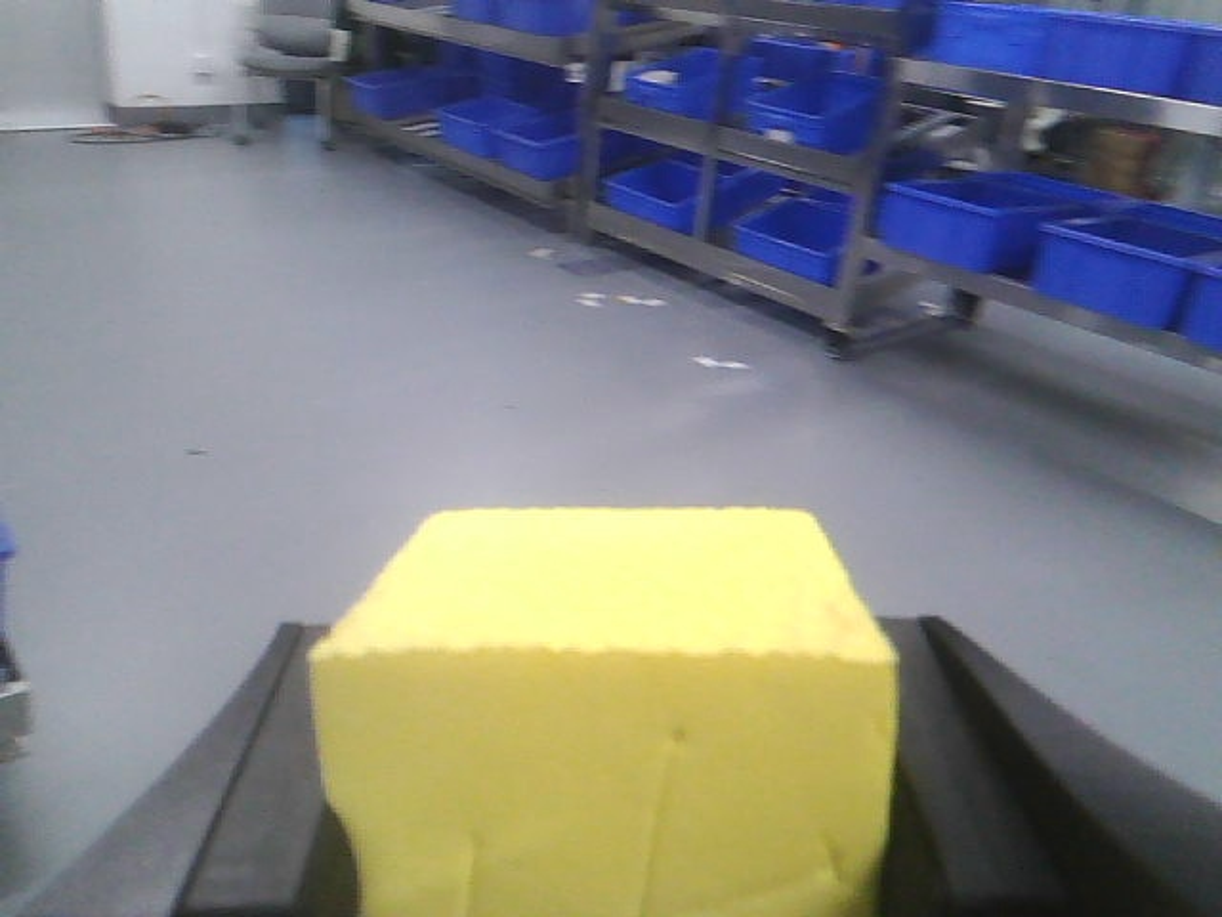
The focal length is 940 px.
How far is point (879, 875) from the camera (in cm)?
9.0
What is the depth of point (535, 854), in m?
0.084
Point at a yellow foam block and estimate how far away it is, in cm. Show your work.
Position in the image: (611, 688)
Opposite edges: (314, 712), (896, 712)
Apparent size = 896 − 314 = 582 px
Real size ≈ 5.1 cm
Distance = focal length × real size / apparent size = 940 × 5.1 / 582 = 8.2 cm
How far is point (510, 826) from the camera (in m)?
0.084
